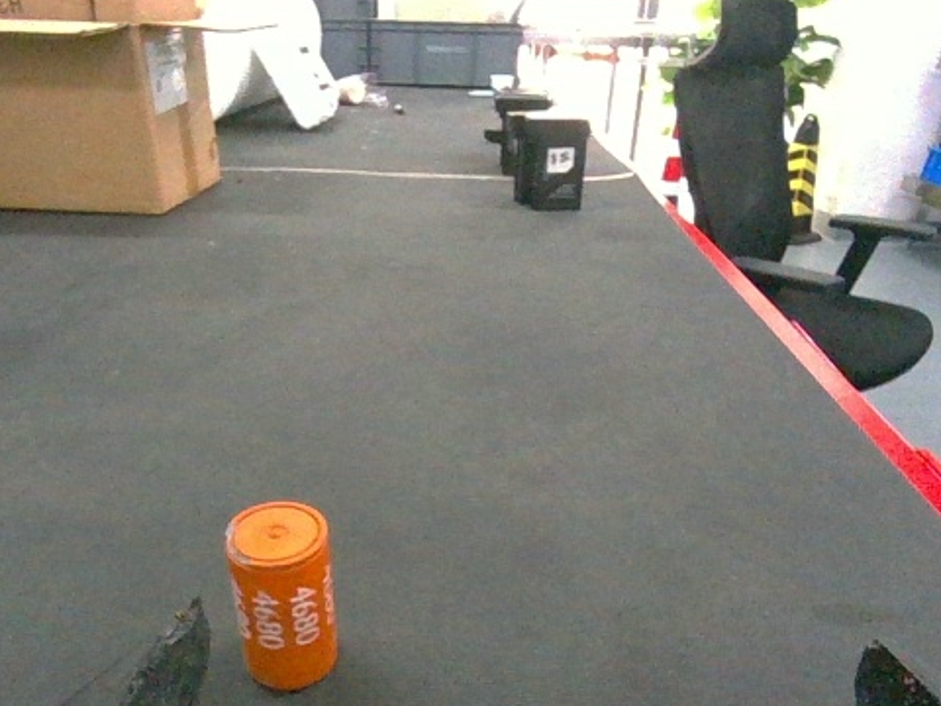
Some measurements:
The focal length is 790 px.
Could you tell me whether the orange cap would fit into a gap 20 mm wide? Format: JSON
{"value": false}
What would a ruler say the orange cap is, lengthwise? I need it in mm. Format: JSON
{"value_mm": 90}
How much distance separates the camera from the orange cap? I need it in mm. Format: JSON
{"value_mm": 342}
